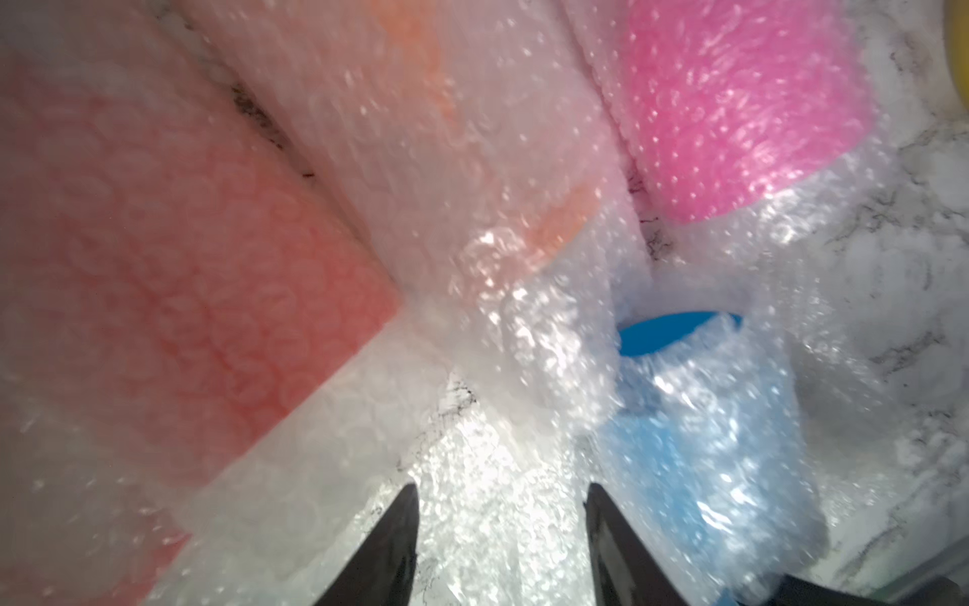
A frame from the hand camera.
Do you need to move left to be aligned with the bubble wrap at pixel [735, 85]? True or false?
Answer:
false
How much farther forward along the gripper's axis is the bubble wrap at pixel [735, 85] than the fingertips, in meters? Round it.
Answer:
The approach depth from the fingertips to the bubble wrap at pixel [735, 85] is about 0.08 m.
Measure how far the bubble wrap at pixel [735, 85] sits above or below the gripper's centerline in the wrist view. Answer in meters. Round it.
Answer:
In the eye-in-hand camera, the up/down gap between the gripper's aim and the bubble wrap at pixel [735, 85] is 0.10 m up.
